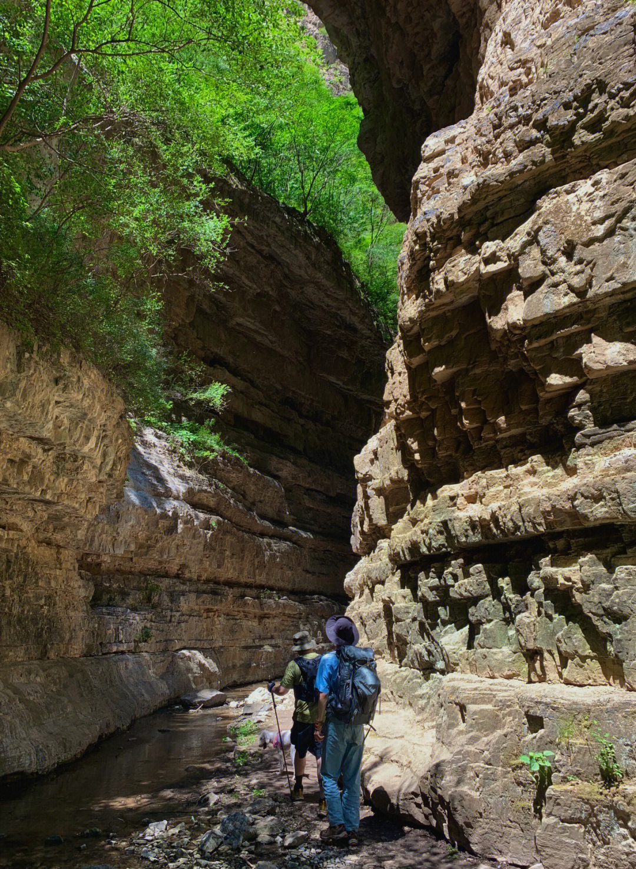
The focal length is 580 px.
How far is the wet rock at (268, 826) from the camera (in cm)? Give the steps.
Endpoints: (253, 826), (283, 826)
Physical size ≈ 26.0 cm
Apparent size = 283 - 253 = 30 px
Distance from the camera = focal length * physical size / apparent size = 580 * 26.0 / 30 = 502.7 cm
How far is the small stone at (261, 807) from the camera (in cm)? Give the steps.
Endpoints: (243, 809), (275, 809)
Physical size ≈ 32.1 cm
Apparent size = 275 - 243 = 32 px
Distance from the camera = focal length * physical size / apparent size = 580 * 32.1 / 32 = 581.8 cm
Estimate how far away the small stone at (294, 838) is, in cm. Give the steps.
Endpoints: (282, 843), (308, 836)
Physical size ≈ 22.8 cm
Apparent size = sqrt((308 - 282)^2 + (843 - 836)^2) = 27 px
Distance from the camera = focal length * physical size / apparent size = 580 * 22.8 / 27 = 489.8 cm
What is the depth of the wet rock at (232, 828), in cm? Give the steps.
Endpoints: (242, 812), (230, 847)
Physical size ≈ 32.2 cm
Apparent size = sqrt((242 - 230)^2 + (847 - 812)^2) = 37 px
Distance from the camera = focal length * physical size / apparent size = 580 * 32.2 / 37 = 504.8 cm
